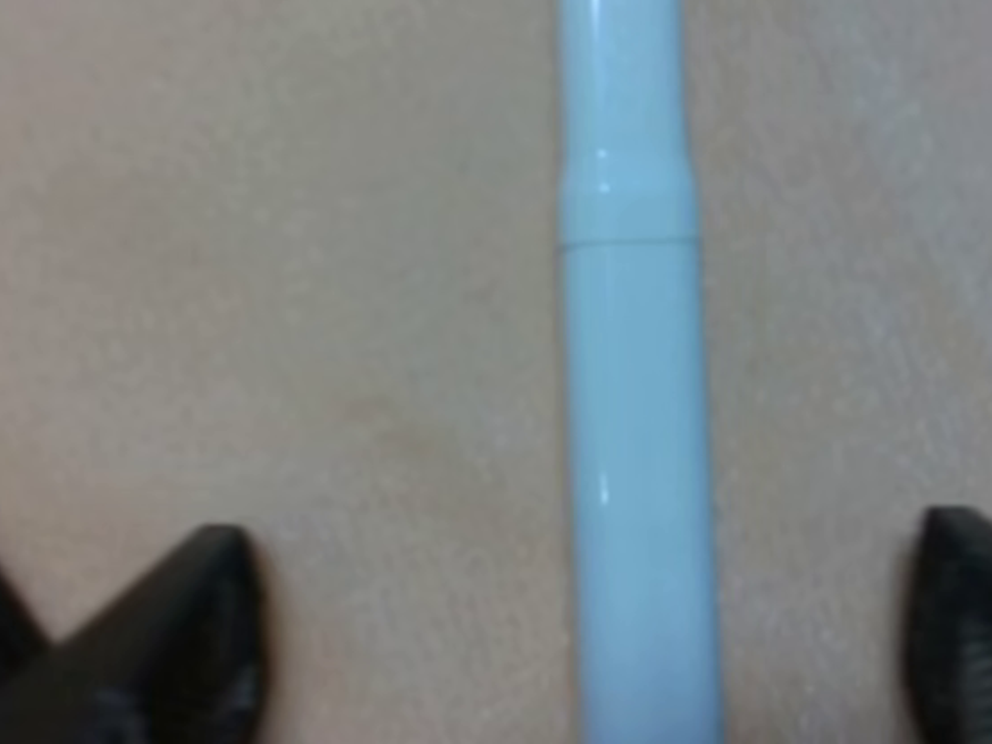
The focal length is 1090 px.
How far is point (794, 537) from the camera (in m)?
0.123
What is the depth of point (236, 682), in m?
0.109
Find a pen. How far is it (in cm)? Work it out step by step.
Position in the image: (633, 335)
Edges: (563, 329), (700, 323)
Span in the image = √((700 − 563)² + (329 − 323)²) = 137 px
Actual span ≈ 1.5 cm
Depth = focal length × actual span / span in the image = 1090 × 1.5 / 137 = 11.9 cm
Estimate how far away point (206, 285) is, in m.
0.118
